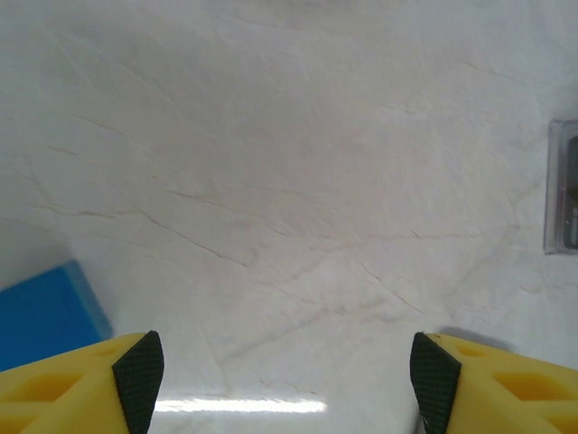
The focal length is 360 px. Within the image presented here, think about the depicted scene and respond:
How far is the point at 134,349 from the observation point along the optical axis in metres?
0.077

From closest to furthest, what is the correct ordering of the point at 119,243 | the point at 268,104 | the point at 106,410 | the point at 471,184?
the point at 106,410 → the point at 119,243 → the point at 268,104 → the point at 471,184

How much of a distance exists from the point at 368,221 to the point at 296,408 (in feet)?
0.373

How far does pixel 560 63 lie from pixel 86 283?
1.223 ft

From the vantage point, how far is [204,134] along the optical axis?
179 millimetres

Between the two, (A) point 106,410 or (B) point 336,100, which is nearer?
(A) point 106,410

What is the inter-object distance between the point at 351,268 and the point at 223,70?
5.15 inches

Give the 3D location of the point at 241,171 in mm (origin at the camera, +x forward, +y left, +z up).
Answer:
(186, 22, 24)

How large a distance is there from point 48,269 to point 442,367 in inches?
6.17

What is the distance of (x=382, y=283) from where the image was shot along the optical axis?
218 millimetres

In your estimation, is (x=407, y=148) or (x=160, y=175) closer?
(x=160, y=175)

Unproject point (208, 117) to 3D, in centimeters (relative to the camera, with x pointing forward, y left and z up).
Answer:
(18.0, 3.8, 5.1)

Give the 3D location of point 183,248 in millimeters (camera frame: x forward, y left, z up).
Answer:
(174, 49, -15)

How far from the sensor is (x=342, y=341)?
0.207 m

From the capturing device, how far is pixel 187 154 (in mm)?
175

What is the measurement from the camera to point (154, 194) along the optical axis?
0.170 metres

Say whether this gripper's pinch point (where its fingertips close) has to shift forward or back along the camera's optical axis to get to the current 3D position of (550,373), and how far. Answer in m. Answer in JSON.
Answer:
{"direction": "back", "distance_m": 0.026}

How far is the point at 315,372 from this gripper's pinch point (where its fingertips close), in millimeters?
121

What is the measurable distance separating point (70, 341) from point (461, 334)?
0.771 ft

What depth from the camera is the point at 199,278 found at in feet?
0.581

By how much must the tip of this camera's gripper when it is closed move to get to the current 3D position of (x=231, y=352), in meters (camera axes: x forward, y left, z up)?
(0.090, 0.028, -0.034)

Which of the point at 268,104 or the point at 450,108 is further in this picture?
the point at 450,108

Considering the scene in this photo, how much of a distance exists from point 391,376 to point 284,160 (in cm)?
14.8

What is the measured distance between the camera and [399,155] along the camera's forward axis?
22.4 centimetres

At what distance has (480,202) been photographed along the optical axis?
0.250 m

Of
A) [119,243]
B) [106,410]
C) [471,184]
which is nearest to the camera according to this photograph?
[106,410]

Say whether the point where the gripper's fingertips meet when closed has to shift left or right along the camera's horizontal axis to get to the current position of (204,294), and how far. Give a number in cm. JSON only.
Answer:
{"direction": "left", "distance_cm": 4.1}
